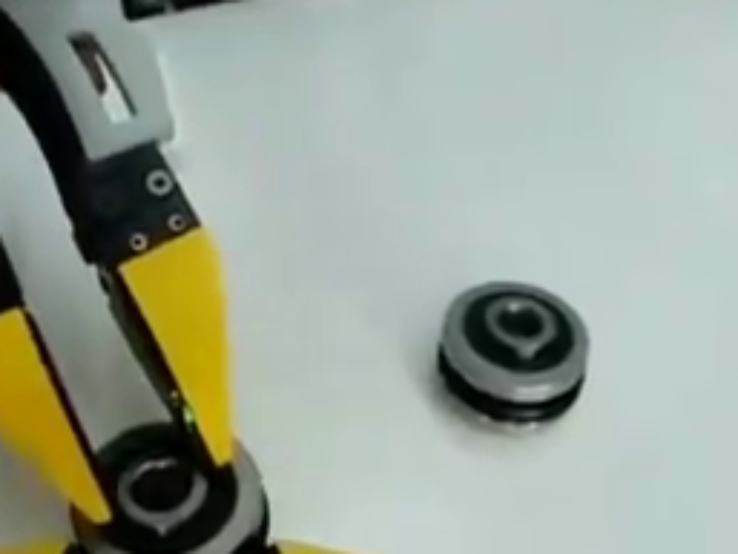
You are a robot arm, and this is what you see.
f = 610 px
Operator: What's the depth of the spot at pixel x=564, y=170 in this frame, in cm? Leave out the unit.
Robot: 27.6
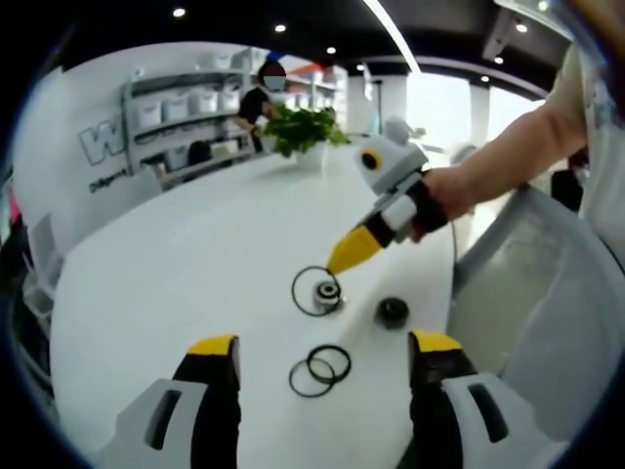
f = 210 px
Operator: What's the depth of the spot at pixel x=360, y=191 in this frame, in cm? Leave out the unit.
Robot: 62.0
